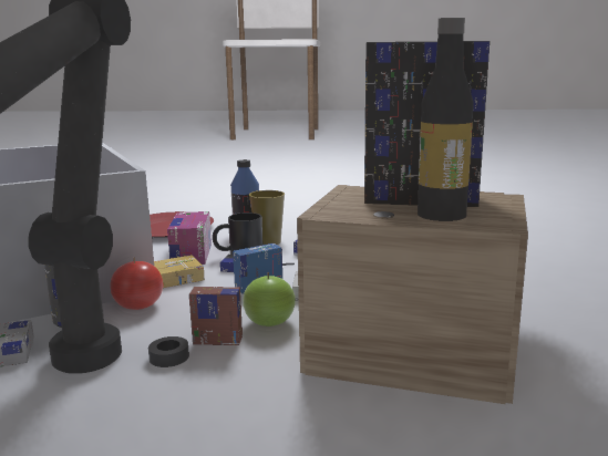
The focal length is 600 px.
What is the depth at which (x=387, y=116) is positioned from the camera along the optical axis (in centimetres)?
76.0

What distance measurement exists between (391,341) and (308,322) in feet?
0.355

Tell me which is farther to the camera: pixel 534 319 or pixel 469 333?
pixel 534 319

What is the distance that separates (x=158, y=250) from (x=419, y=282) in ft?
2.442

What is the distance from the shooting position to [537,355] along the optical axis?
823 mm

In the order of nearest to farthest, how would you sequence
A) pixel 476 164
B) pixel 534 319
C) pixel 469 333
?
pixel 469 333, pixel 476 164, pixel 534 319

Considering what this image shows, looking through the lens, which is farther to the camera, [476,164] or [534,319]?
[534,319]

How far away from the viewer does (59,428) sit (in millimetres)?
689

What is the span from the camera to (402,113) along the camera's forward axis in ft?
2.478

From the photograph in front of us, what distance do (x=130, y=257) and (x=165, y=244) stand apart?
310 millimetres

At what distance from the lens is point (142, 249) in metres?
1.039

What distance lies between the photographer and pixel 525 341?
864 millimetres

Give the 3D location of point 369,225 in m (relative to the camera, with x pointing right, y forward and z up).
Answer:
(0.077, 0.703, 0.003)

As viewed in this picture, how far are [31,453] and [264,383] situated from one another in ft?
0.893

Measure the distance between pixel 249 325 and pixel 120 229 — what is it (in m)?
0.280

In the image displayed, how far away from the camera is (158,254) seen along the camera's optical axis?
127.7 cm

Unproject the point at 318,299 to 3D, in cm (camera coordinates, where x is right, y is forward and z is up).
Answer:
(1.8, 75.2, -9.0)

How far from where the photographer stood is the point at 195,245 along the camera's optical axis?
1196mm

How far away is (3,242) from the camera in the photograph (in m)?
0.934

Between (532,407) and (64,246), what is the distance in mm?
605

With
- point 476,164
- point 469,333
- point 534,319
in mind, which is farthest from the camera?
point 534,319

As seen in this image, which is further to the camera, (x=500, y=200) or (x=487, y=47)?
(x=500, y=200)

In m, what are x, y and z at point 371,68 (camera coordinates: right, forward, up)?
(0.085, 0.747, 0.200)
